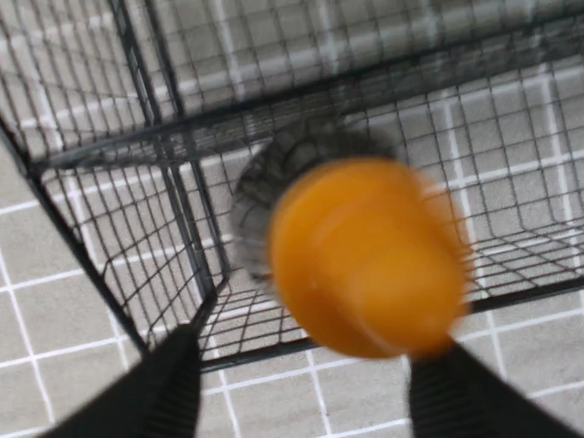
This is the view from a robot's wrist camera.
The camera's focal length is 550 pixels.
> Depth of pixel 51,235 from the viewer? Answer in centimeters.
28.9 cm.
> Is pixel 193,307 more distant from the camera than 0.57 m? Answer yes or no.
No.
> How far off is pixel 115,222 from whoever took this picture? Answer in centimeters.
28.6 cm.
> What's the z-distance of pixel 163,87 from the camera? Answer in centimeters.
27.8 cm.
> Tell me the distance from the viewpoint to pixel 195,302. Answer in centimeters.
28.8 cm.
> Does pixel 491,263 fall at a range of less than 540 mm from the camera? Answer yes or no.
Yes.
